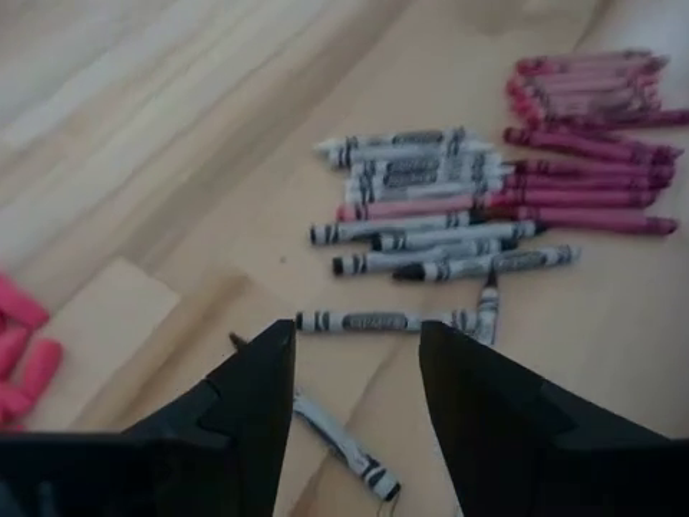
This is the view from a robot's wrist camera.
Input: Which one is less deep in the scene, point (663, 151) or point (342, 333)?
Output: Point (342, 333)
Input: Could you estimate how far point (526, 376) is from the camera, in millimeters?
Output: 78 mm
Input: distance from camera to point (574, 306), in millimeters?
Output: 222 mm
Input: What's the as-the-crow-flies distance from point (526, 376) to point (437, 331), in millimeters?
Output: 26 mm
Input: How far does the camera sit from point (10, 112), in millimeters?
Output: 256 mm
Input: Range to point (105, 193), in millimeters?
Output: 233 mm
